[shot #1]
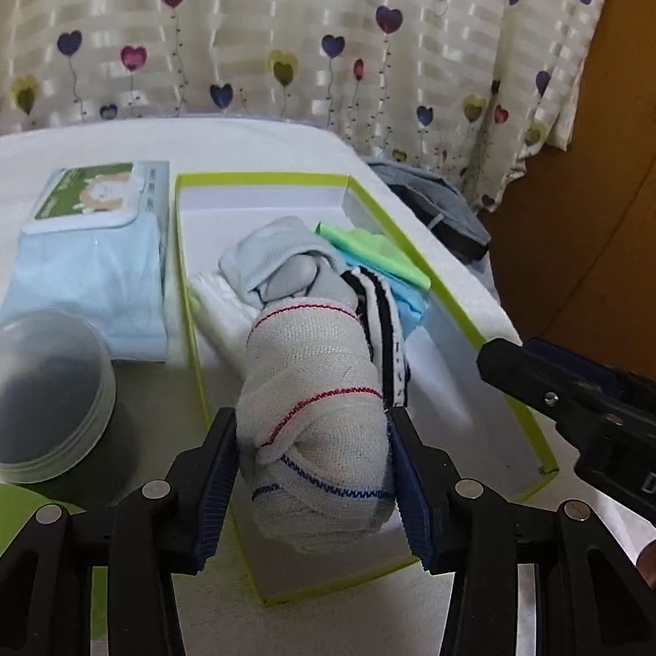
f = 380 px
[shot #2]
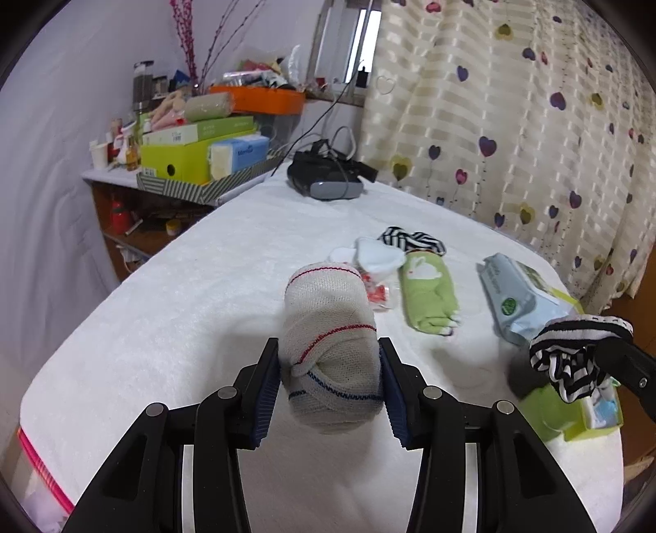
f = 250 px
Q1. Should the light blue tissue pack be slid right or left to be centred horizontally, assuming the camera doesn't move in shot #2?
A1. left

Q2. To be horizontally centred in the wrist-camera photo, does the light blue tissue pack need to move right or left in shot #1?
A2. right

